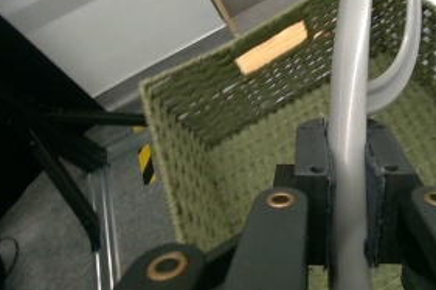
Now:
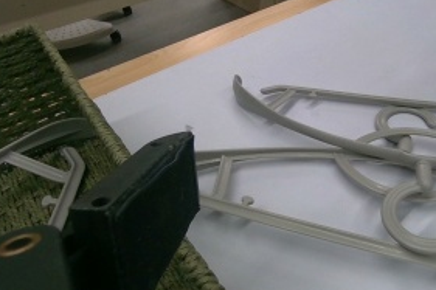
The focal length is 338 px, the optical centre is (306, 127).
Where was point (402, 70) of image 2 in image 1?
out of view
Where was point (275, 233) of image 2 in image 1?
out of view
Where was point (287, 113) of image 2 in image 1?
out of view
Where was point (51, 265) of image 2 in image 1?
on the gripper
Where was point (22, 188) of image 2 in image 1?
hidden
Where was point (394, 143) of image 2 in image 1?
out of view
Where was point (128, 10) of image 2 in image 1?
out of view
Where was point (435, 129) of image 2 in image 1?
out of view
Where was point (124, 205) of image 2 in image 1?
on the gripper
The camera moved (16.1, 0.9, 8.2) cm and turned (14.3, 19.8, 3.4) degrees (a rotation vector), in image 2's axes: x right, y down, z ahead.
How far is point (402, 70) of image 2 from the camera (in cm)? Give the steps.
In image 1: out of view, so can't triangulate
Estimated depth ≈ 42.1 cm
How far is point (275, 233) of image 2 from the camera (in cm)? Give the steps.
In image 1: out of view, so can't triangulate
Estimated depth ≈ 26.3 cm
